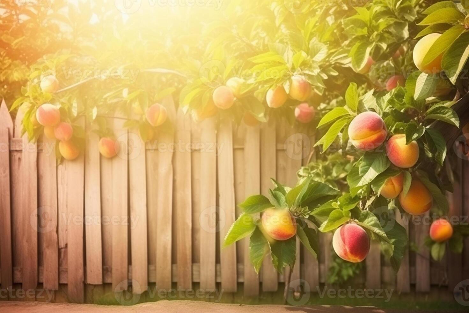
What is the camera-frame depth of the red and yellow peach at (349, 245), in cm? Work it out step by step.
Opposite edges: (351, 222), (351, 262)
True size parallel to the image plane ≈ 19.0 cm
Size in the image = 262 - 222 = 40 px
Focal length ≈ 420 px
Depth = focal length × true size / size in the image = 420 × 19.0 / 40 = 199.5 cm
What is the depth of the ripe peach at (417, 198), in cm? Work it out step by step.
Opposite edges: (426, 187), (406, 212)
True size parallel to the image plane ≈ 15.9 cm
Size in the image = √((426 - 406)² + (212 - 187)²) = 32 px
Depth = focal length × true size / size in the image = 420 × 15.9 / 32 = 208.7 cm
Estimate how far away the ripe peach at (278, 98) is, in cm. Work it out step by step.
Opposite edges: (277, 86), (277, 108)
True size parallel to the image plane ≈ 15.2 cm
Size in the image = 108 - 86 = 22 px
Depth = focal length × true size / size in the image = 420 × 15.2 / 22 = 290.2 cm
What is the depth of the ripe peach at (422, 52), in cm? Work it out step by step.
Opposite edges: (428, 34), (428, 73)
True size parallel to the image plane ≈ 18.4 cm
Size in the image = 73 - 34 = 39 px
Depth = focal length × true size / size in the image = 420 × 18.4 / 39 = 198.2 cm
